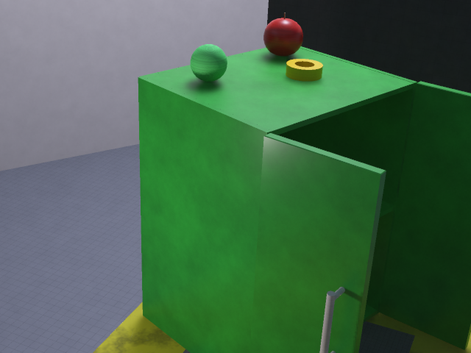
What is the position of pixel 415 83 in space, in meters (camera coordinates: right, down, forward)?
(0.288, -0.149, 1.123)

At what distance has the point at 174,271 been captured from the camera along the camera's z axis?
3.822ft

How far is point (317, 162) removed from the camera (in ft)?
2.83

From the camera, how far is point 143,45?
375.7cm

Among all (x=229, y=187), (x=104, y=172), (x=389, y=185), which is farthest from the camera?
(x=104, y=172)

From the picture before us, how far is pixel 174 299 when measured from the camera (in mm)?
1191

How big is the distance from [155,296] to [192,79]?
39.7 cm

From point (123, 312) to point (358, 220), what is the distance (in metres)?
1.89

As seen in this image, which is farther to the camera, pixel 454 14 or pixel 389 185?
pixel 454 14

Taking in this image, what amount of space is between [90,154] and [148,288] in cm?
267.9

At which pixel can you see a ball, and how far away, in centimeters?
(208,62), 104.7 centimeters

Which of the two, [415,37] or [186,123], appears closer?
[186,123]

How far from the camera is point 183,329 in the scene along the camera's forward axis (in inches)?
47.05

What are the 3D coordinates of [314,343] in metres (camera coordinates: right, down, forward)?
(0.109, 0.230, 0.966)

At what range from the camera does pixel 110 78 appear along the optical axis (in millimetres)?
3726

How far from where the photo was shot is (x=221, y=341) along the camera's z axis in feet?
3.67

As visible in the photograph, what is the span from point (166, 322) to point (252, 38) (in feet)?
10.11

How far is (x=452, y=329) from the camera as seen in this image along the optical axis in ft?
4.05
